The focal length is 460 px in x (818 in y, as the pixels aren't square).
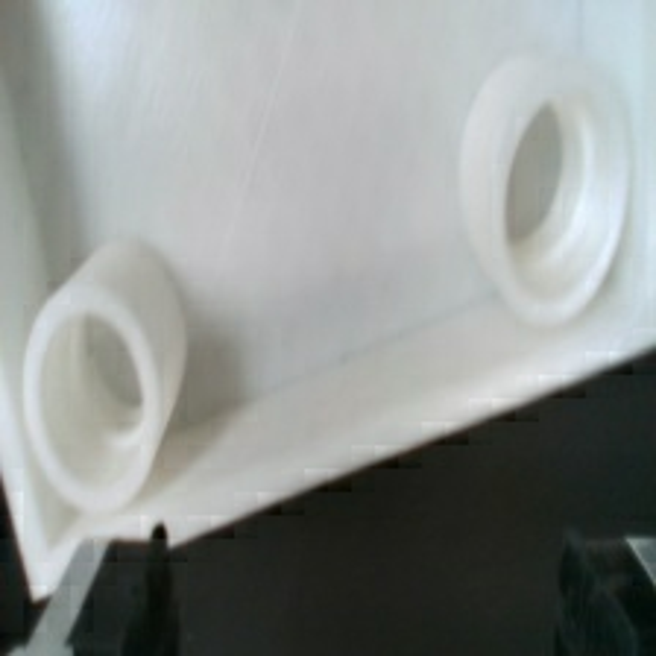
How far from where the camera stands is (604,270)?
0.113 m

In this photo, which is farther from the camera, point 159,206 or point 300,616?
point 300,616

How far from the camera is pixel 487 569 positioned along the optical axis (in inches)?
6.25

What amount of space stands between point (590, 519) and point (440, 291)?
0.236 ft

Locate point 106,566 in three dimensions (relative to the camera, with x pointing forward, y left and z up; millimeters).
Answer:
(73, 36, -22)

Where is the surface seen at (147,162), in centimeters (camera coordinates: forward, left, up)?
(13.0, 5.2, 2.5)

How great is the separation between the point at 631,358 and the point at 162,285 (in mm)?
145

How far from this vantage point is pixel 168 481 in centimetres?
13.1

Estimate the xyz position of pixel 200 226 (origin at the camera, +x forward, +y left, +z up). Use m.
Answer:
(0.134, 0.038, 0.016)

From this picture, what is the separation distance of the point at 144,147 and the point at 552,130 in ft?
0.372

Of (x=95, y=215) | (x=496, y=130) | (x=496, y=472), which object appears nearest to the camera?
(x=496, y=130)

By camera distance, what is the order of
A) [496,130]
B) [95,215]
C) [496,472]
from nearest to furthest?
[496,130], [95,215], [496,472]

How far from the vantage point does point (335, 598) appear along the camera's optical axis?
15.8 cm

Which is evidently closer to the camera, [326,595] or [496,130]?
[496,130]

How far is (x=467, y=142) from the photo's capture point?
0.128 metres

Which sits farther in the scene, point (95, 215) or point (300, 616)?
point (300, 616)

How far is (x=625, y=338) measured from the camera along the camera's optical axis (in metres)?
0.114

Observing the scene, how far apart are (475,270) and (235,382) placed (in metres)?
0.075

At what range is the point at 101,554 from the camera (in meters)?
0.075

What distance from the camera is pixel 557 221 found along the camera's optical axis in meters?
0.129

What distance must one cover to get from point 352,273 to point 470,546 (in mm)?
68

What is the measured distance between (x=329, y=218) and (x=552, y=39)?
0.067 metres

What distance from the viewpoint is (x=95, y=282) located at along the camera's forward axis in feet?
0.370
